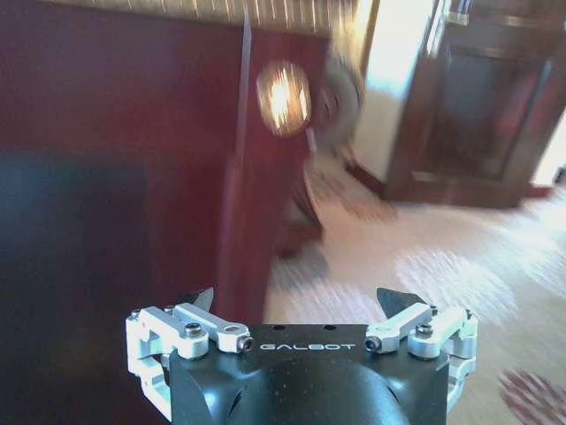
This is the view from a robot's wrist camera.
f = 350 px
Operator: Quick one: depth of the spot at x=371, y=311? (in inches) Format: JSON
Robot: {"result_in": 45.2}
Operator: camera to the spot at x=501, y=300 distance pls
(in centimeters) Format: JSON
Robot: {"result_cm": 128.6}
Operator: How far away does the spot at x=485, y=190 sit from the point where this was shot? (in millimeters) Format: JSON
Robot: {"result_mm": 1918}
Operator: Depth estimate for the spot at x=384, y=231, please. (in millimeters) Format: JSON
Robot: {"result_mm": 1689}
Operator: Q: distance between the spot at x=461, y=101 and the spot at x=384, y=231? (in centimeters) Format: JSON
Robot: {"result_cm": 74.1}
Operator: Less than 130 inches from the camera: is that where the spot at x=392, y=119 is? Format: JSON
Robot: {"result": true}
